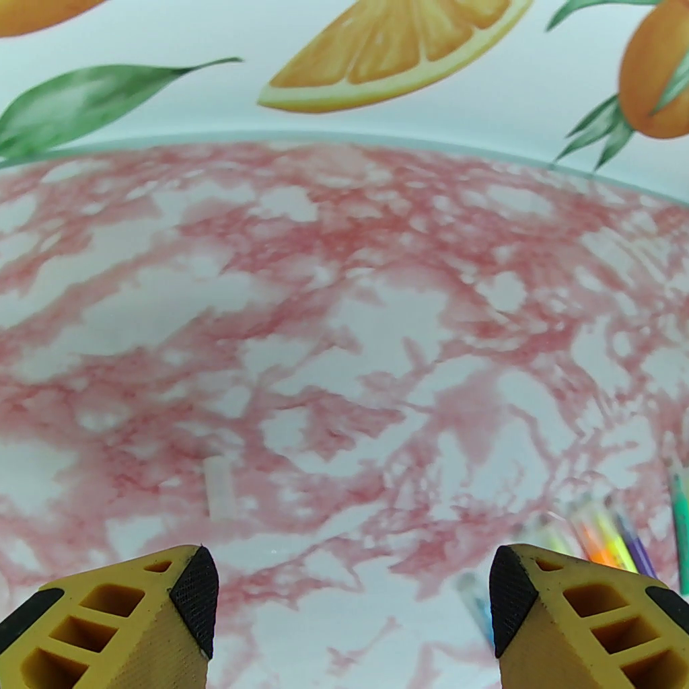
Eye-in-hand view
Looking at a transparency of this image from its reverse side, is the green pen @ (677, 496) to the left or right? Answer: left
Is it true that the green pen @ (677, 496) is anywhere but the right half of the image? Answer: no
